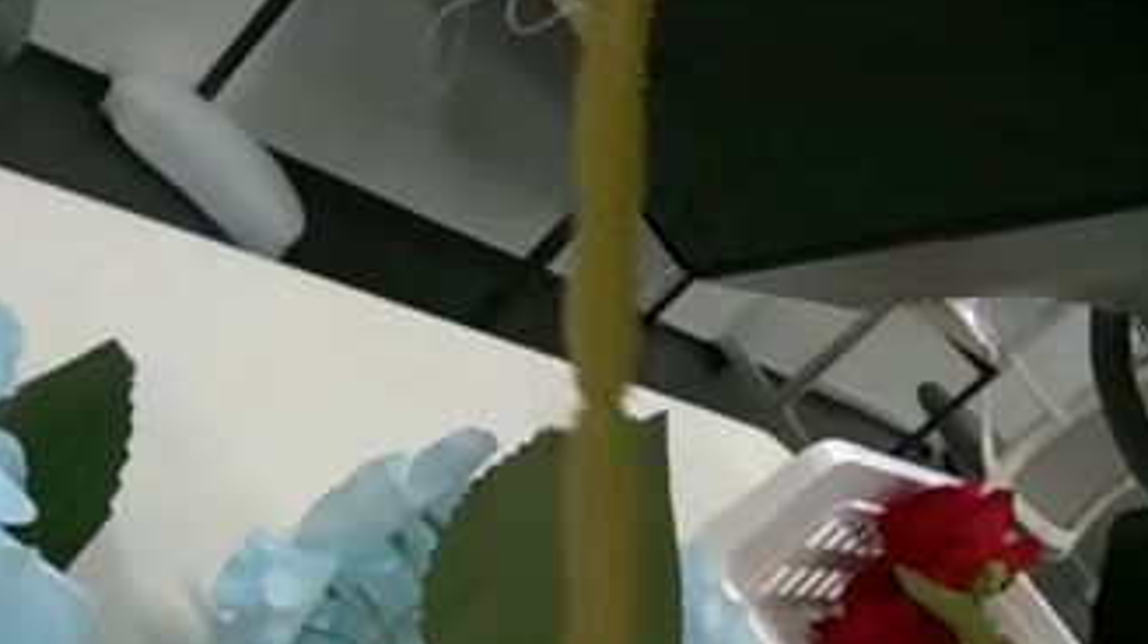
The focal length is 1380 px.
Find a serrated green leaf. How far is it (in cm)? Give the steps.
Position in the image: (71, 432)
Endpoints: (50, 371), (101, 528)
Span in the image = √((101 - 50)² + (528 - 371)²) = 165 px
Real span ≈ 3.9 cm
Depth = focal length × real span / span in the image = 1380 × 3.9 / 165 = 32.6 cm
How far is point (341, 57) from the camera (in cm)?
246.5
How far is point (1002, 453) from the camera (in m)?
3.634
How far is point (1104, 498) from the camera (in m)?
3.642
